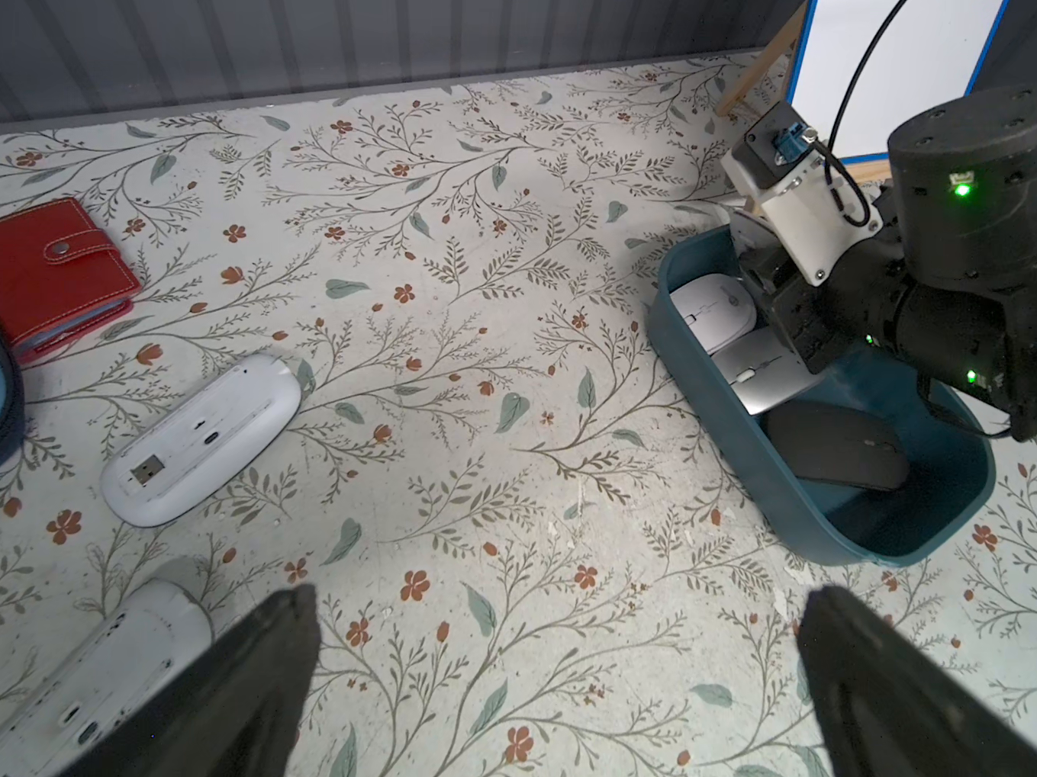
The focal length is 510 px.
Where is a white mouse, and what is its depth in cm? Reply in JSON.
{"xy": [713, 302], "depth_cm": 41.4}
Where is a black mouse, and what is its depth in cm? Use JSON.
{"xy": [839, 445], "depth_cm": 37.8}
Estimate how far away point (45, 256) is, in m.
0.35
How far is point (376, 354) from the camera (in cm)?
37.7
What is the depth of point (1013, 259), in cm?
20.9
